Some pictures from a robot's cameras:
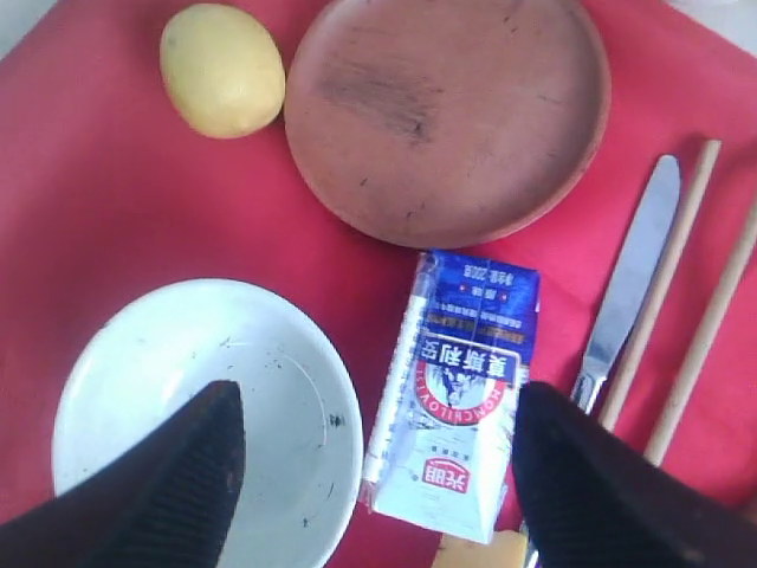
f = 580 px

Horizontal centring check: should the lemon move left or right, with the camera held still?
Right
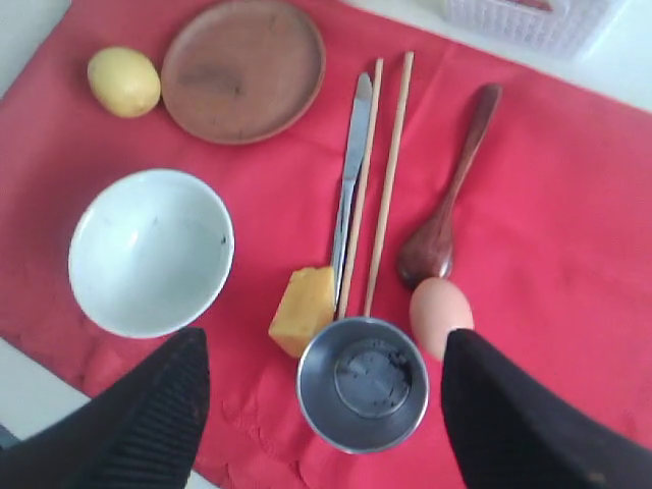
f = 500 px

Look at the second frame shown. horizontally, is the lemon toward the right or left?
Left
